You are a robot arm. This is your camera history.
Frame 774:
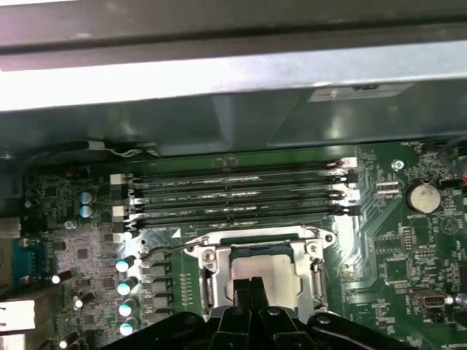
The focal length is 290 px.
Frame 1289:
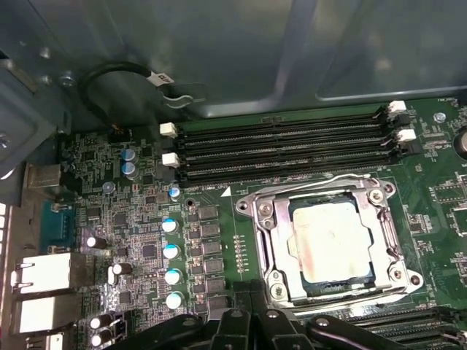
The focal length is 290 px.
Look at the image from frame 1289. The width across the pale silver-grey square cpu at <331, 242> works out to 4.5 centimeters.
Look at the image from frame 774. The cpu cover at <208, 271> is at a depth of 19.5 centimeters.
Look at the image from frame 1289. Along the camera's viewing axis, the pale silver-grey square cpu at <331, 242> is 16.6 centimeters out.
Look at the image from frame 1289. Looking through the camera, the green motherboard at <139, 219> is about 17.5 centimeters away.
